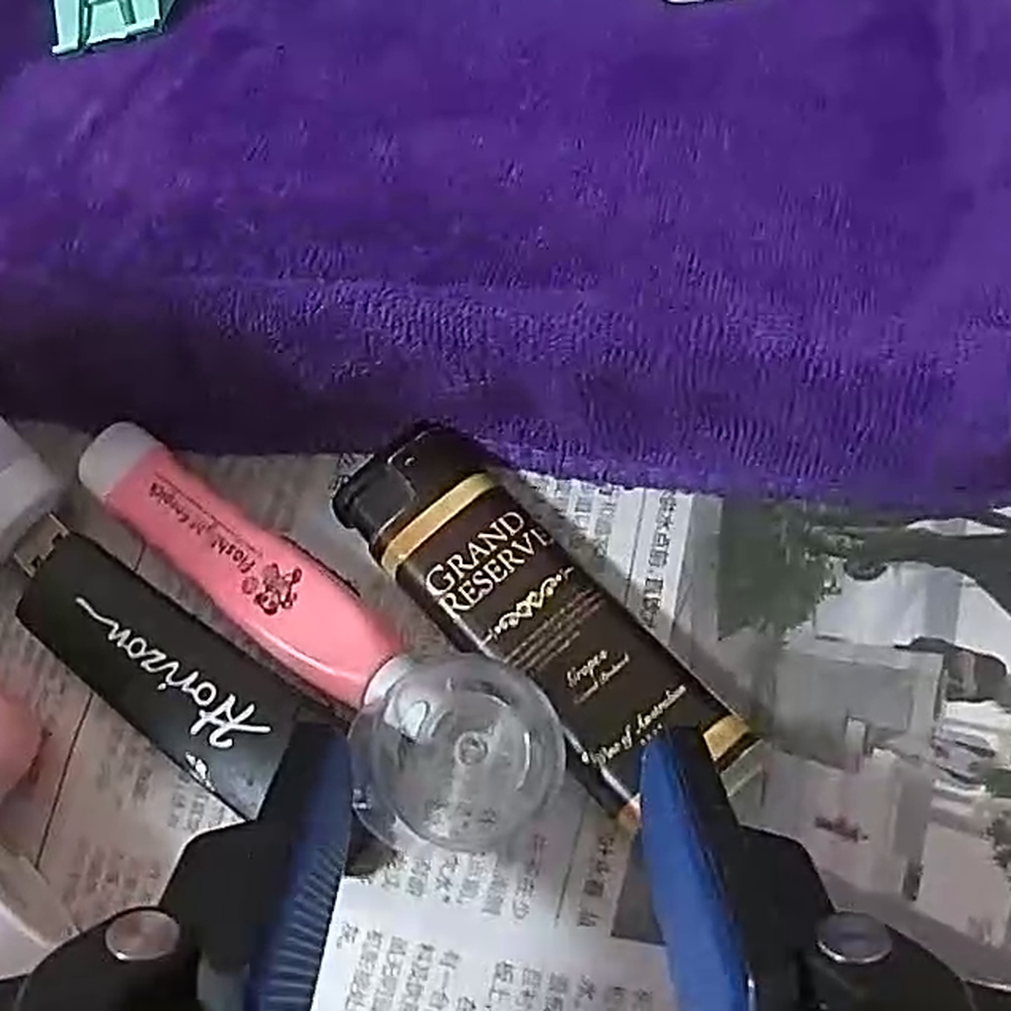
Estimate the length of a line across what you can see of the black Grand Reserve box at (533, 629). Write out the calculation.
True span ≈ 2.0 cm
Endpoints: (499, 662), (597, 568)
Span in pixels = √((597 - 499)² + (662 - 568)²) = 136 px
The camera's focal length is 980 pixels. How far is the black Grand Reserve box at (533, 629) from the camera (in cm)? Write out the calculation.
Depth = focal length · true span / span in pixels = 980 · 2.0 / 136 = 14.4 cm
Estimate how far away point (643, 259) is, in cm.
17.8
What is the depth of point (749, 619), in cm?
14.5
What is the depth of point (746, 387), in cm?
12.8
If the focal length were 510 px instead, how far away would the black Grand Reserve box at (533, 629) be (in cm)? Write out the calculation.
Depth = focal length · true span / span in pixels = 510 · 2.0 / 136 = 7.5 cm
